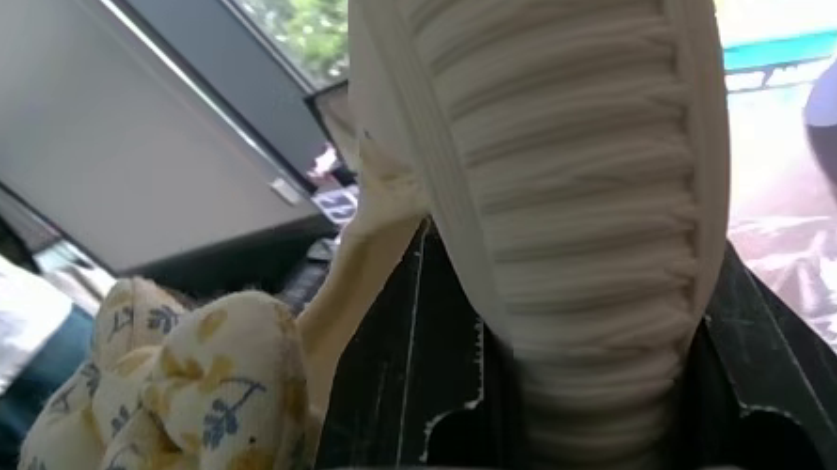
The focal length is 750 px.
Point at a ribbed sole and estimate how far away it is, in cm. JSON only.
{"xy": [533, 6], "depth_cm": 5.9}
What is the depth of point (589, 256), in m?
0.060
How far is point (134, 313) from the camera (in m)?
0.127
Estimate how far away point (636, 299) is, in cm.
6.1
